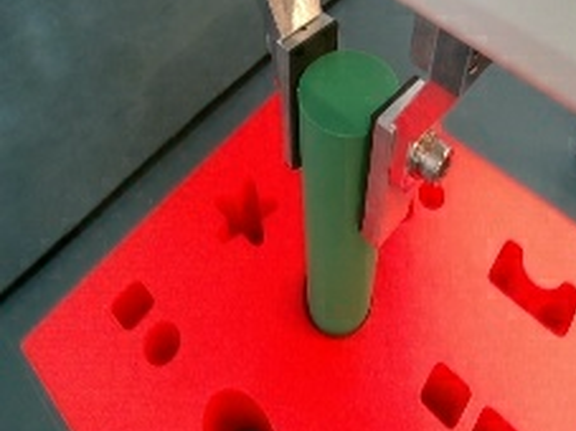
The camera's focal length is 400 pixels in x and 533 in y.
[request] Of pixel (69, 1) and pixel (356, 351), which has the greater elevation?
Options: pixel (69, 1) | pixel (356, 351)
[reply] pixel (69, 1)
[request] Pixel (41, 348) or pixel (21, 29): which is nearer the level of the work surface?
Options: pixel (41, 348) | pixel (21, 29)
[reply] pixel (41, 348)
